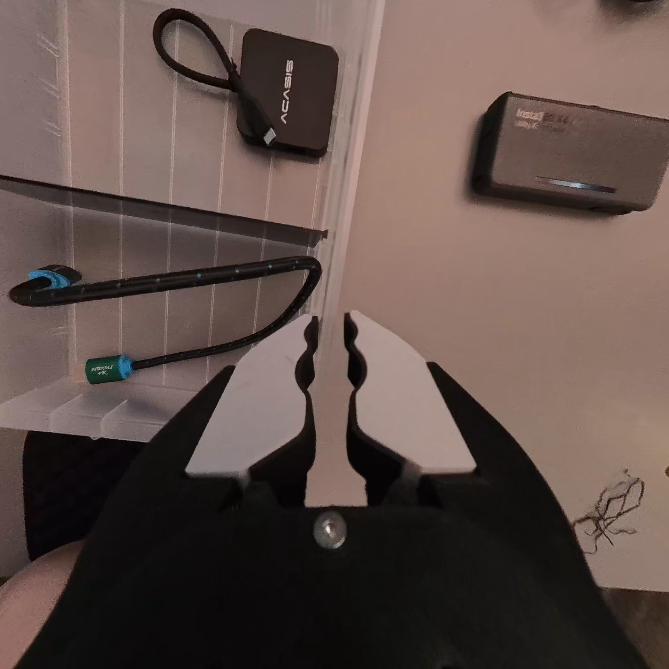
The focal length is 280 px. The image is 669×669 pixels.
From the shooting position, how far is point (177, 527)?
0.177 ft

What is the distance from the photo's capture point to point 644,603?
1.263 m

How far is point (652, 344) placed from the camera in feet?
0.840

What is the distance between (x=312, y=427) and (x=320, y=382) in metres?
0.166

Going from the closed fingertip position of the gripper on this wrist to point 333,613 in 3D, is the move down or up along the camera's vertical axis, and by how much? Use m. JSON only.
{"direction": "down", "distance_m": 0.048}

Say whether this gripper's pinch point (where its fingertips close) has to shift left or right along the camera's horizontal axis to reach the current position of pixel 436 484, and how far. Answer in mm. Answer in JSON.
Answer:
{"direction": "right", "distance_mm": 23}

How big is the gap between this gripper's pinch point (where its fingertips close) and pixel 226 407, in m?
0.077

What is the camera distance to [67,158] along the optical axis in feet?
0.641

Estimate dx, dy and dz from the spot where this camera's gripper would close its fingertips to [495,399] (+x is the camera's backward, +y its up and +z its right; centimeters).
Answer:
(-11.2, -6.7, 14.8)

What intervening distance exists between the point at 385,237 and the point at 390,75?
108 millimetres

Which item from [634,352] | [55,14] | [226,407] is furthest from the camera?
[634,352]

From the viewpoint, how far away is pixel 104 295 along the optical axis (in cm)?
11.9

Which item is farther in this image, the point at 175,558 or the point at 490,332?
the point at 490,332

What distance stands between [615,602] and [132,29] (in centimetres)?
224.4

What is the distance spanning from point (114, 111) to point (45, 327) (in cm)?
16.0

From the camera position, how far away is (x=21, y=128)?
0.557ft

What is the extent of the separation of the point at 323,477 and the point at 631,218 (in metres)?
0.341

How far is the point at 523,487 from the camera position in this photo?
0.060 m

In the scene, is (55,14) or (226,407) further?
(55,14)

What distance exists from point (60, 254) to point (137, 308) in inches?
2.43

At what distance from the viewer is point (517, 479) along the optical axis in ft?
0.202

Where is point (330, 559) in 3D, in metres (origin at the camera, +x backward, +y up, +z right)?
(-0.047, -0.037, -0.001)

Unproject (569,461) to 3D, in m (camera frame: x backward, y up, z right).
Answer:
(-0.293, -0.133, 0.245)

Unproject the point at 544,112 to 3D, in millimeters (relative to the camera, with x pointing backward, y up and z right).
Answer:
(-186, 147, 139)

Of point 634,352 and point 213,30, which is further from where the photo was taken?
point 634,352

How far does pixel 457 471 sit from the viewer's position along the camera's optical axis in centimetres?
6.4

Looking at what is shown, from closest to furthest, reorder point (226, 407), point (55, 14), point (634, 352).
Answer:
point (226, 407)
point (55, 14)
point (634, 352)
